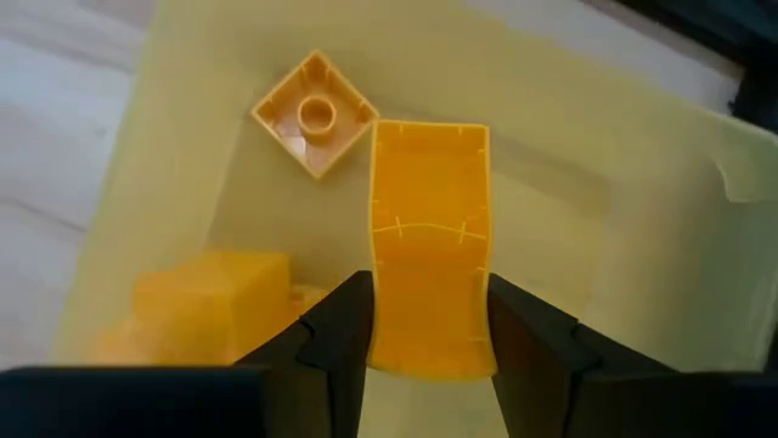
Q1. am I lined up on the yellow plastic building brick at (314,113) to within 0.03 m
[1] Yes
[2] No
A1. 2

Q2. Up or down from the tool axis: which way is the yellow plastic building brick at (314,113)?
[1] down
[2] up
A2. 2

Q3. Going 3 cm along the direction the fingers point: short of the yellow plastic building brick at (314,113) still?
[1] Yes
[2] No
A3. 1

